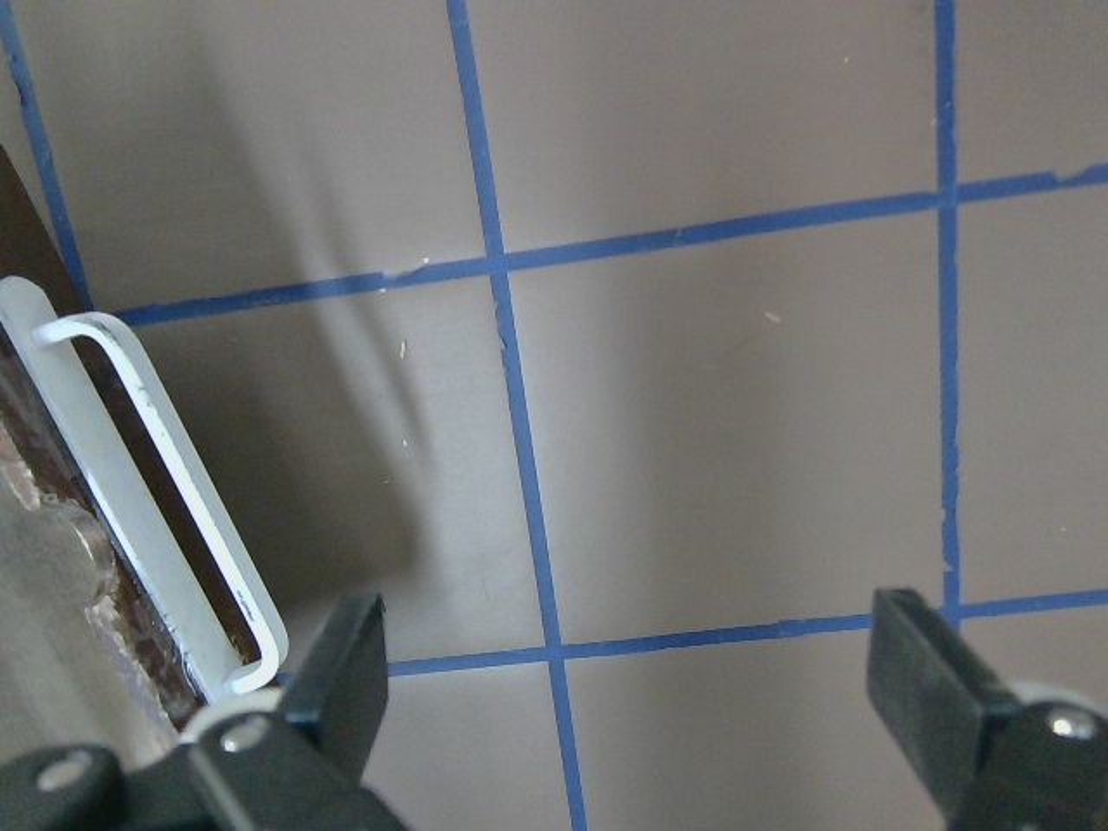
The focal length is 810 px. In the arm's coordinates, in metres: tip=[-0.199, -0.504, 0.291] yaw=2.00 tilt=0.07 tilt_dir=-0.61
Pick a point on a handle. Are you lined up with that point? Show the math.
Handle: pixel (189, 473)
Where the gripper would land: (631, 355)
Error right in the picture ~ -0.167 m
Error up in the picture ~ -0.018 m
Picture right, in the arm's axes = (cos(yaw), sin(yaw)) = (cos(2.00), sin(2.00)) = (-0.416, 0.909)
Picture up, in the arm's axes = (-sin(yaw), cos(yaw)) = (-0.909, -0.416)
Move = error right * picture right + error up * picture up = -0.167 * (-0.416, 0.909) + (-0.018) * (-0.909, -0.416) = (0.086, -0.144) m
Goal = tip + move = (-0.199, -0.504) + (0.086, -0.144) = (-0.113, -0.648) m
Length of the move = sqrt(0.086**2 + (-0.144)**2) = 0.168 m
Lined up (within 0.02 m)? 0.168 >= 0.02, so no
